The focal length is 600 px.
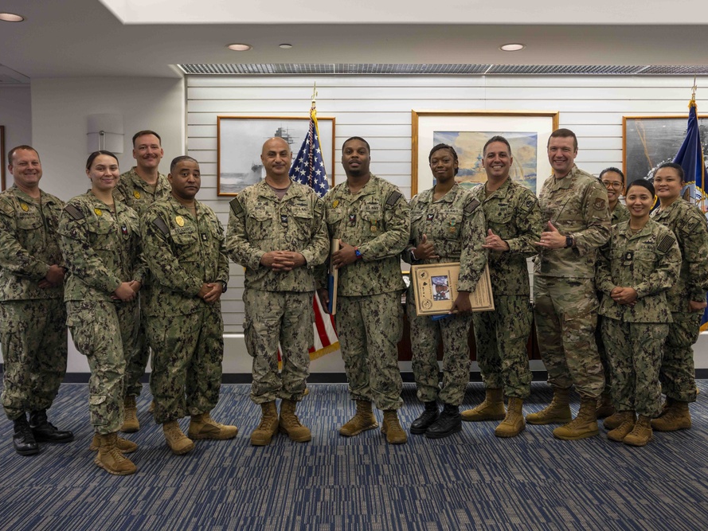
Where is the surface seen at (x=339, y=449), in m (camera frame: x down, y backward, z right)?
(1.06, -3.49, -0.08)

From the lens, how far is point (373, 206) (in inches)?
140

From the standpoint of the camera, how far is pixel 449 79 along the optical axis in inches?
217

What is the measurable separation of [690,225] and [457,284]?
1.52 metres

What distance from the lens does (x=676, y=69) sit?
5358 mm

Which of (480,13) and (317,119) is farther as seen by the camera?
(317,119)

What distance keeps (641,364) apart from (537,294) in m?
0.73

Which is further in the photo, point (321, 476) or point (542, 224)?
point (542, 224)

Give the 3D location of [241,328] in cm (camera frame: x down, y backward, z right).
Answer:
(58, -558, -103)

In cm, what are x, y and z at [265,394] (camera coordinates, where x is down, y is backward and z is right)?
(76, -358, -52)

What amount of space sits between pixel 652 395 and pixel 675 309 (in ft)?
2.03

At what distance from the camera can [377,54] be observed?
448 centimetres

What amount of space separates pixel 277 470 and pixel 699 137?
4539mm

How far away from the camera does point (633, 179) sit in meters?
5.51

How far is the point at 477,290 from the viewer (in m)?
3.57

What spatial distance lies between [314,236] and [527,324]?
144 centimetres

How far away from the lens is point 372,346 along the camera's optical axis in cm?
357

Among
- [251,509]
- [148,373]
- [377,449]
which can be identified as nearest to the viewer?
[251,509]

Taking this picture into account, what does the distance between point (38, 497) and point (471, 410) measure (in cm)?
265

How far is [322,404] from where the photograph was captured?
4619 millimetres

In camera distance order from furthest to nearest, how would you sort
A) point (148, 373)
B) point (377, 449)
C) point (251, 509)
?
point (148, 373)
point (377, 449)
point (251, 509)

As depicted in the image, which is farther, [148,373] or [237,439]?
[148,373]

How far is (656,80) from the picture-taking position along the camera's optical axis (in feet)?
18.2
